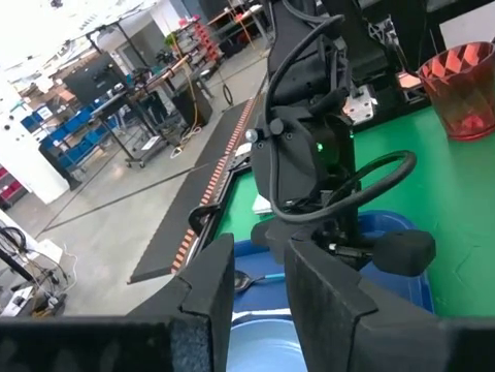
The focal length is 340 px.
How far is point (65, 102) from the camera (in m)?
5.140
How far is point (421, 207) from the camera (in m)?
0.455
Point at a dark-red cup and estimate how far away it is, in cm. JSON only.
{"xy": [447, 87], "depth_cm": 46.5}
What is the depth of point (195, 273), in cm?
7.6
